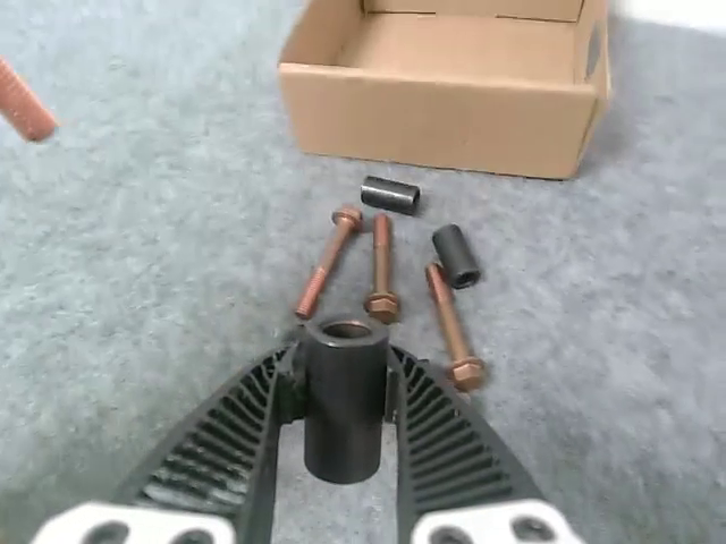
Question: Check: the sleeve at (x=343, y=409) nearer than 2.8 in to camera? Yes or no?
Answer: No

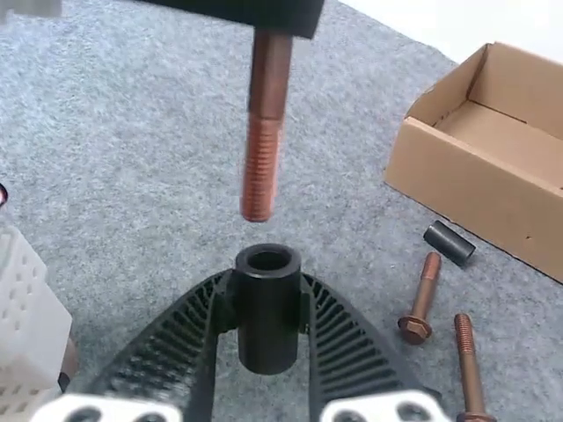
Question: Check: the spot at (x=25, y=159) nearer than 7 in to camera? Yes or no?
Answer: No

